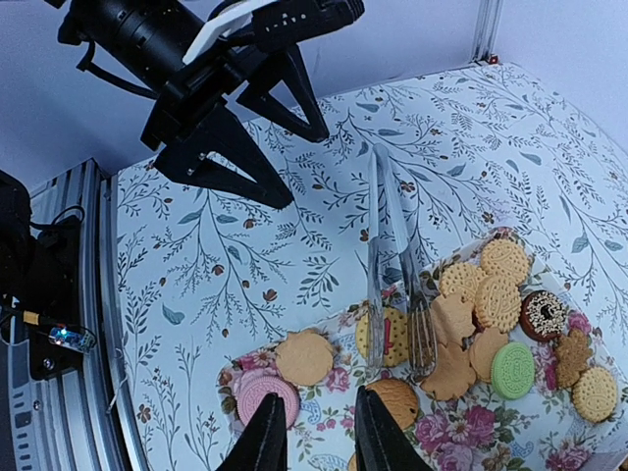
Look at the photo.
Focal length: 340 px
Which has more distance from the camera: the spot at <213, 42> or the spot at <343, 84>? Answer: The spot at <343, 84>.
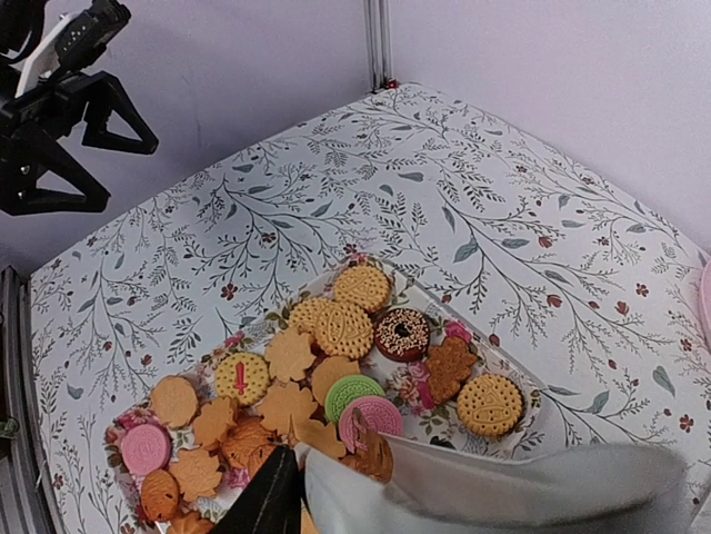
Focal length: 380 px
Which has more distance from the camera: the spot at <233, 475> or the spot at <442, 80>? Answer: The spot at <442, 80>.
